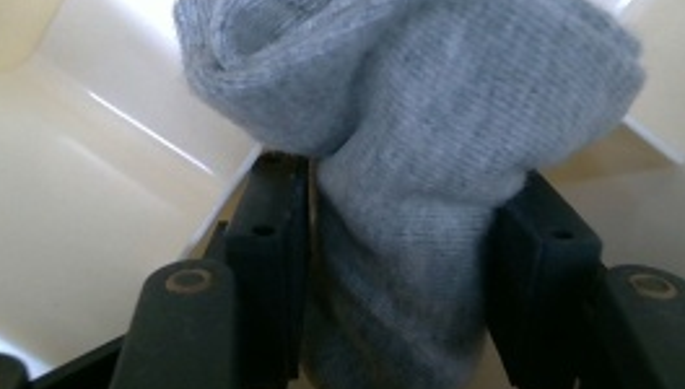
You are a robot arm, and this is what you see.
* **depth order the surface at 37,322 vs the cream dividers at 115,29 - farther:** the cream dividers at 115,29
* **greater camera distance (the surface at 50,346, the surface at 572,188):** the surface at 572,188
* **the surface at 76,221 distance from viewpoint:** 9cm
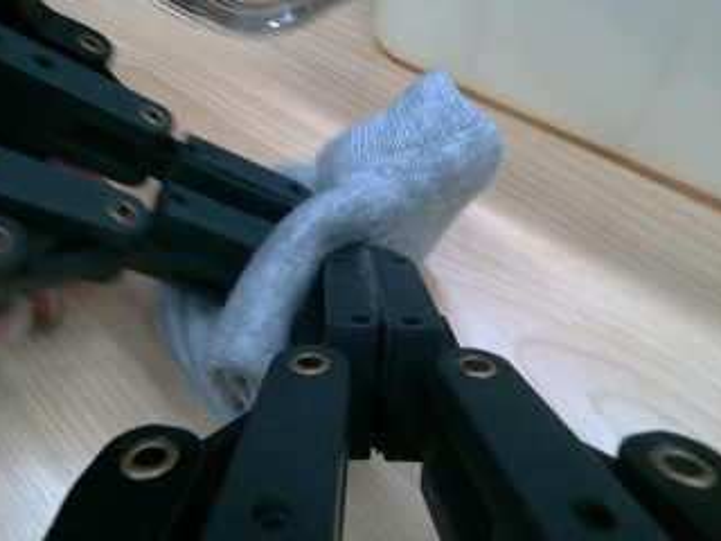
* **depth order the sock at 411,147 vs the surface at 501,273 - farther:** the surface at 501,273
* **greater camera distance (the surface at 350,116, the surface at 589,253):** the surface at 350,116
* **the surface at 192,460 distance from viewpoint:** 5cm
